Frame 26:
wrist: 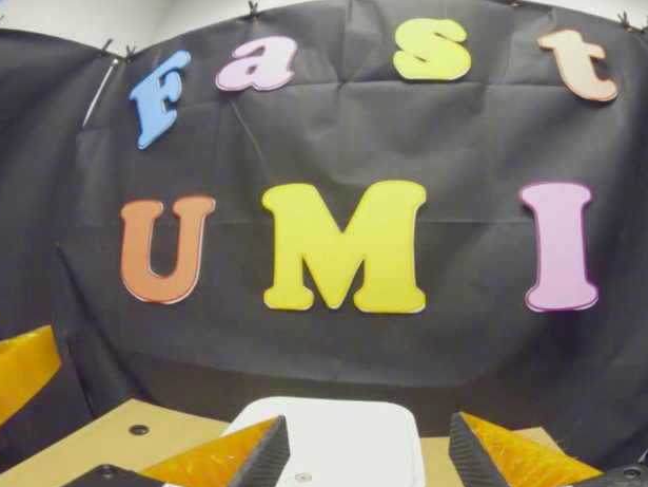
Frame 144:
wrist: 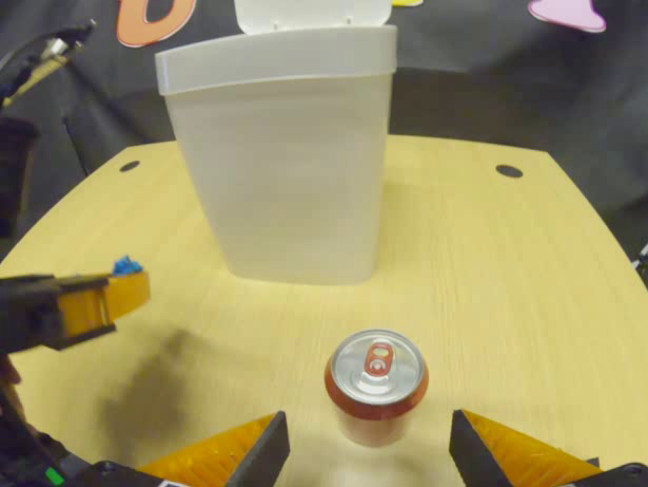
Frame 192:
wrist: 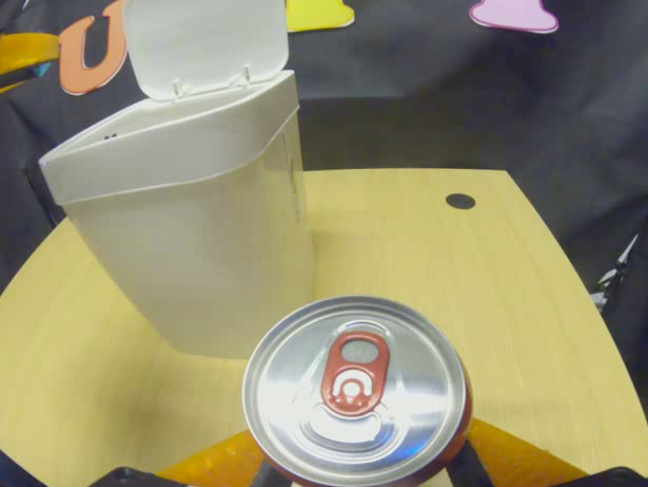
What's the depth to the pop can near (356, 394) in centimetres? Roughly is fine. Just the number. 9
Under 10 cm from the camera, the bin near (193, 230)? no
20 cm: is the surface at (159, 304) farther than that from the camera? yes
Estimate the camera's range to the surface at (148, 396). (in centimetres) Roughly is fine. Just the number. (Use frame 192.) 32
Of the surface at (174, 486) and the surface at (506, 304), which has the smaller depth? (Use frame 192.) surface at (174, 486)
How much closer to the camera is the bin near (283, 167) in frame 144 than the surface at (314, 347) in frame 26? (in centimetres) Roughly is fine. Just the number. 41
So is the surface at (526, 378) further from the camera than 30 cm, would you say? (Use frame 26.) yes
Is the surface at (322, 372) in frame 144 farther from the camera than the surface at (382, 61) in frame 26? no
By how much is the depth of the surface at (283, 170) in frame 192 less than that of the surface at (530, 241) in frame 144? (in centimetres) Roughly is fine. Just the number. 11
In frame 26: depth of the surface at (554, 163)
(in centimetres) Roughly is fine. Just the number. 58
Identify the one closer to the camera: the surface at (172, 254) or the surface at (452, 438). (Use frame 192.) surface at (452, 438)
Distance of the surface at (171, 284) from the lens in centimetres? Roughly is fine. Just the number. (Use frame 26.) 78
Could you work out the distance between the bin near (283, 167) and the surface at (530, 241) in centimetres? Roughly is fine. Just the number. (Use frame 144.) 35
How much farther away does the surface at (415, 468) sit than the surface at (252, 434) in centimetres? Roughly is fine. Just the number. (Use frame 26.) 11
